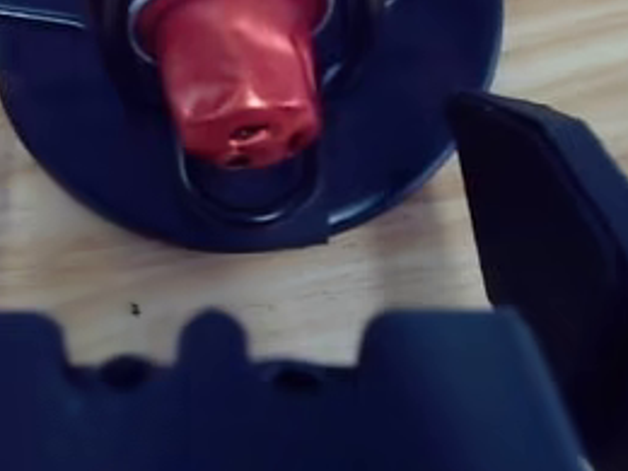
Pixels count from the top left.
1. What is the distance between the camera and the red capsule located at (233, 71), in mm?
109 mm.
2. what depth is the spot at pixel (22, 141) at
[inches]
5.6 in.
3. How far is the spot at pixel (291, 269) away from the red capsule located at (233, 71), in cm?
4.9 cm.
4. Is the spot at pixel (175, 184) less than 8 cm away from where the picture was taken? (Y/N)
N.
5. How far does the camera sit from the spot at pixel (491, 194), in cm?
11.5 cm.
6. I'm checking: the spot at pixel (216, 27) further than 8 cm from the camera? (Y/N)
Y.
